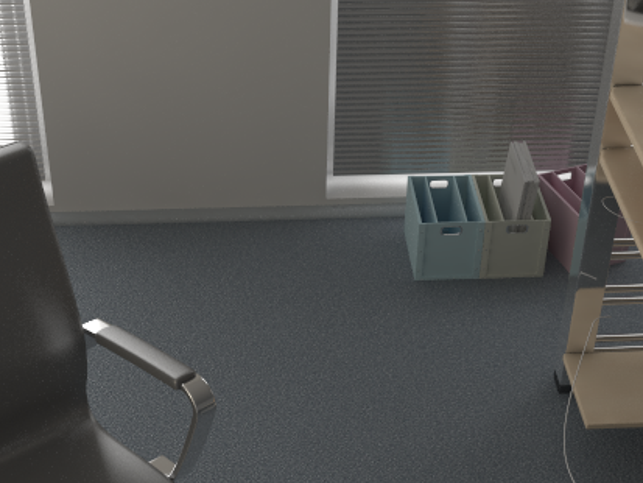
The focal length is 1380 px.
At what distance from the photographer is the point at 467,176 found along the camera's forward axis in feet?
13.1

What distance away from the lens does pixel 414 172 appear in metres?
4.19

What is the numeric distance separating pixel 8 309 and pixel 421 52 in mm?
1848

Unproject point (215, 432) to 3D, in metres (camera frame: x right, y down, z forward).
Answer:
(-0.26, 0.47, 3.37)

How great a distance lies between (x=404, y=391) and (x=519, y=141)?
1.02 m

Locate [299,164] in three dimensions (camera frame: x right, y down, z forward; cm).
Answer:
(-6, -22, 406)

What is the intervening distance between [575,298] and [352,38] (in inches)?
41.8

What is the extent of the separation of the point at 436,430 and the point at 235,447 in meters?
0.50

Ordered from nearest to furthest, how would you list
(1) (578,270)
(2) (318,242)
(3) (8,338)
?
(3) (8,338)
(1) (578,270)
(2) (318,242)

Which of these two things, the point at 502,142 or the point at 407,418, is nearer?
the point at 407,418

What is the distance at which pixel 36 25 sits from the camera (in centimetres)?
375

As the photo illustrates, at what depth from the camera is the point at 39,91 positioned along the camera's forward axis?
158 inches

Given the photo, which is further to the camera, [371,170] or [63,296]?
[371,170]

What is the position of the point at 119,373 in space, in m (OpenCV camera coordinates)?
(-0.52, 0.34, 3.55)

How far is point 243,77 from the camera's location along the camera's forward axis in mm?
3887

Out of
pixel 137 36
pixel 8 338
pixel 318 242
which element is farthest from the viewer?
pixel 318 242

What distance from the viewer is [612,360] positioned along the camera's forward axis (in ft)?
11.2

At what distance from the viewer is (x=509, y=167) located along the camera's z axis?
3.92m

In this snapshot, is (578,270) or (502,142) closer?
(578,270)

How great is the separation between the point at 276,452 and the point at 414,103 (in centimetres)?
123

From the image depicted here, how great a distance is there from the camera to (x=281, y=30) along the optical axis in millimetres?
3815

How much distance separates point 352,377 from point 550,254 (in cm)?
81

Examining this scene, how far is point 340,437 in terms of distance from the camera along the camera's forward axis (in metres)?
3.36
